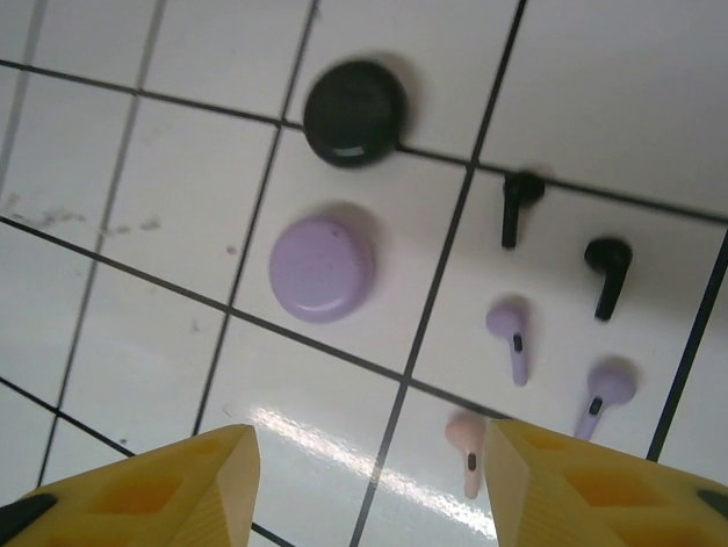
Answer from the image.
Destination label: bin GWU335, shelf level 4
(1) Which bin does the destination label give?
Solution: The destination label gives bin GWU335.
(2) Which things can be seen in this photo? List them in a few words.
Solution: earbuds, two round cases, white tiles, yellow gripper fingers
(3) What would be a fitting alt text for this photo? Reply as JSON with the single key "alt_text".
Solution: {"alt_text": "Black, lilac and pink earbuds and two round cases on a white tiled surface, with yellow gripper fingers at the bottom"}
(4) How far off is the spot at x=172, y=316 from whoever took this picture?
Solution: 0.252 metres
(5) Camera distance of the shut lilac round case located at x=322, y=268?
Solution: 0.202 metres
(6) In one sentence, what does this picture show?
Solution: Two round cases, one black and one lilac, lie on white tiles beside black, lilac and pink earbuds, with yellow gripper fingers in the foreground.
